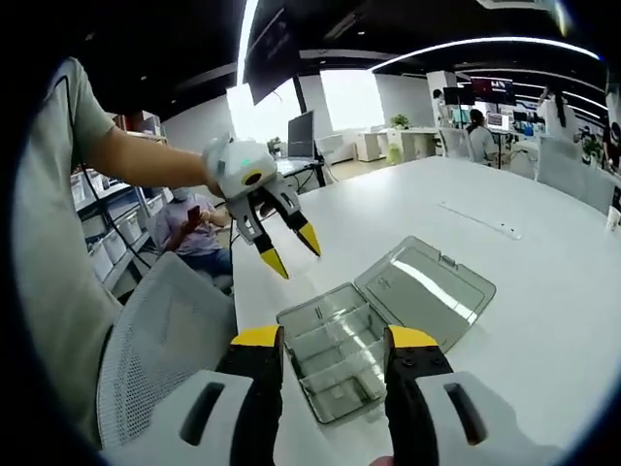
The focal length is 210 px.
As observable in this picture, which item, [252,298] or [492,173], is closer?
[252,298]

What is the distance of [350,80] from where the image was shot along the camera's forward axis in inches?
142.57

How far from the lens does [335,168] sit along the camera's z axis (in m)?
4.23

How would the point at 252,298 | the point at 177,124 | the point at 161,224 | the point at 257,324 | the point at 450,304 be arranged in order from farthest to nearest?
the point at 177,124, the point at 161,224, the point at 252,298, the point at 257,324, the point at 450,304

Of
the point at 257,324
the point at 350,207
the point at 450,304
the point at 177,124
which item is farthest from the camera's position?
the point at 177,124

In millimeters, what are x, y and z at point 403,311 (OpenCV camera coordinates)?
(94, 92, 229)

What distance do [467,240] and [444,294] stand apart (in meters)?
0.23

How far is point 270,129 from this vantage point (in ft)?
11.02

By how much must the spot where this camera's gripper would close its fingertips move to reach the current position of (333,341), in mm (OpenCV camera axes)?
(-3, 84, 121)

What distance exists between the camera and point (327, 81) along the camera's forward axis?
3.52 metres

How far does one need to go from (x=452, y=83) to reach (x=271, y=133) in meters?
4.72

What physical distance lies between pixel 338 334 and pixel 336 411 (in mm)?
104

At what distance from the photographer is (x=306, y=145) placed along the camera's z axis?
88.5 centimetres

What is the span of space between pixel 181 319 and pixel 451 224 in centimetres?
58.2

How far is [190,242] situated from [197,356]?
3.459ft

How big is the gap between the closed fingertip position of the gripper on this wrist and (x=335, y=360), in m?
0.14

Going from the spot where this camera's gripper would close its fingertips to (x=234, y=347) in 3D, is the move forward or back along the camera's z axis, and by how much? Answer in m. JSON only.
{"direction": "back", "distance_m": 0.050}

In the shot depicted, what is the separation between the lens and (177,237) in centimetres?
98.4

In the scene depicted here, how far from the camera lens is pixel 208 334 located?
0.26m

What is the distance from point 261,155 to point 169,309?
0.857 feet

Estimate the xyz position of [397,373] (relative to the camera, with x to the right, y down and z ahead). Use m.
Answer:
(0.028, 0.053, 0.064)

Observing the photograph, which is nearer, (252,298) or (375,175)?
(252,298)

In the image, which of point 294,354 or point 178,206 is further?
point 178,206

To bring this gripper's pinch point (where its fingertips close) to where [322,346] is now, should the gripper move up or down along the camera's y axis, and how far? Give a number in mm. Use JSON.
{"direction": "down", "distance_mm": 89}

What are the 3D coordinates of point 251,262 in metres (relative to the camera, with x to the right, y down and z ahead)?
(-0.184, 0.063, 0.476)

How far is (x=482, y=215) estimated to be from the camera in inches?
16.99

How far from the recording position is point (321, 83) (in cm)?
351.7
